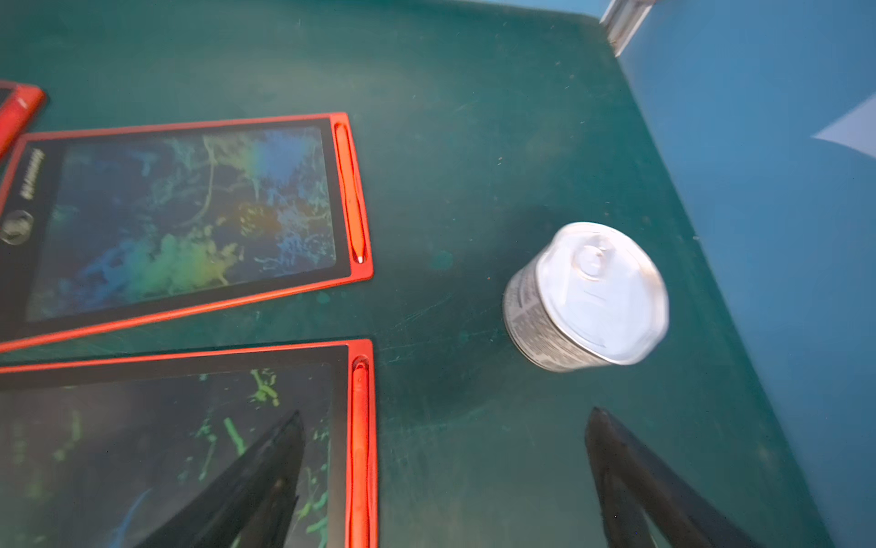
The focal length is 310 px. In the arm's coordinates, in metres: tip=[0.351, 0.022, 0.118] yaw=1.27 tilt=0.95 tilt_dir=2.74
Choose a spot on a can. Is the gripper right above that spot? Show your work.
Can: pixel (588, 294)
Spot straight below the gripper: (414, 429)
Gap right in the image ≈ 0.090 m
Gap up in the image ≈ 0.064 m
Image right, in the arm's axes = (cos(yaw), sin(yaw)) = (cos(1.27), sin(1.27)) = (0.296, 0.955)
Image up, in the arm's axes = (-sin(yaw), cos(yaw)) = (-0.955, 0.296)
Move = gap right · image right + gap up · image up = 0.090 · (0.296, 0.955) + 0.064 · (-0.955, 0.296) = (-0.034, 0.105) m
New position = tip + move = (0.351, 0.022) + (-0.034, 0.105) = (0.317, 0.127) m
Length of the move = √((-0.034)² + 0.105²) = 0.110 m
Lined up (within 0.02 m)? 0.110 ≥ 0.02, so no
